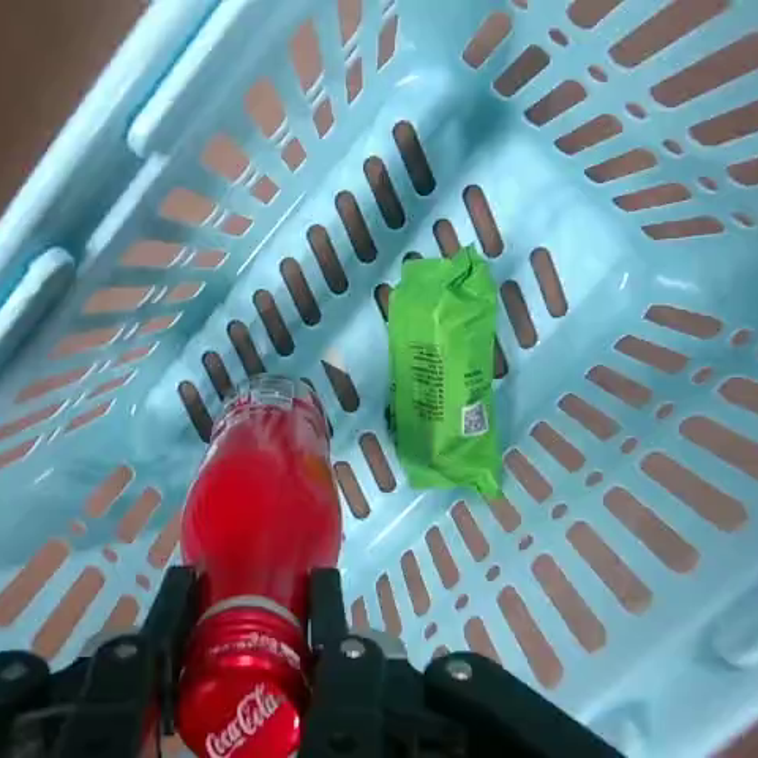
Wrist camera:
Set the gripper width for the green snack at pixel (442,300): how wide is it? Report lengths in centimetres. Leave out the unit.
4.8
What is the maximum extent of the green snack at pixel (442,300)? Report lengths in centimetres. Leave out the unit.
11.1
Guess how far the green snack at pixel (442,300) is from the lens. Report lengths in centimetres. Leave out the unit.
27.0
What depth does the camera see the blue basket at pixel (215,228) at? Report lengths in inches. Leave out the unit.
9.5
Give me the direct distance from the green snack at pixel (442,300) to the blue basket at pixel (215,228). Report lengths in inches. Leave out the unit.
4.1
